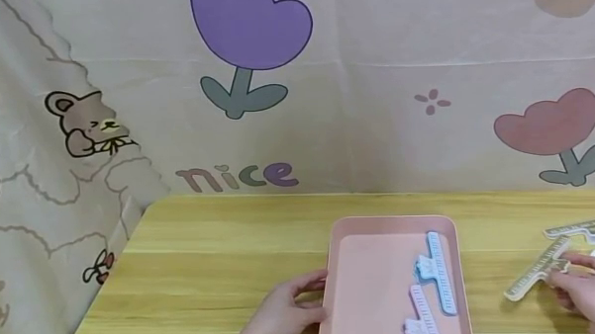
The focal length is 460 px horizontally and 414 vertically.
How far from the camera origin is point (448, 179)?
0.745 m

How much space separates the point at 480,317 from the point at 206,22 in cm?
54.1

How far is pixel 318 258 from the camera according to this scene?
2.287 feet

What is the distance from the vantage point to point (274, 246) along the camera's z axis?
0.730 meters

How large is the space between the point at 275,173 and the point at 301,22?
0.313 m

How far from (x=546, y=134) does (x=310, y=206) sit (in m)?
0.398

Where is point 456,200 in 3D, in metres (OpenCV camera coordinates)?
(0.269, 0.065, 0.750)

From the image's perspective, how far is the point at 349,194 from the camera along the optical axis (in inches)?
31.36

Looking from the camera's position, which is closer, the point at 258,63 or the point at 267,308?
the point at 267,308

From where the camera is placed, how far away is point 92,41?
1.940 ft

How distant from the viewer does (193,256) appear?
0.741 m

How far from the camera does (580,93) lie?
0.576m

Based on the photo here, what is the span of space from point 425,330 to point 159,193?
0.517 m

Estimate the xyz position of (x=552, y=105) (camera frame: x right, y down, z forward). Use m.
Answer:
(0.356, -0.096, 0.595)

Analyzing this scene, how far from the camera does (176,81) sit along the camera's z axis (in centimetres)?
64.4

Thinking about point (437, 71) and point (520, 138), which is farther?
point (520, 138)

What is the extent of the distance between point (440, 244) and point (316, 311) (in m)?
0.228

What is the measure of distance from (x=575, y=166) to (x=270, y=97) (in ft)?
1.626

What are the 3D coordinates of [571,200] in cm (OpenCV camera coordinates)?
(45.7, 6.4, 71.2)

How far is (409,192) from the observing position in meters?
0.780
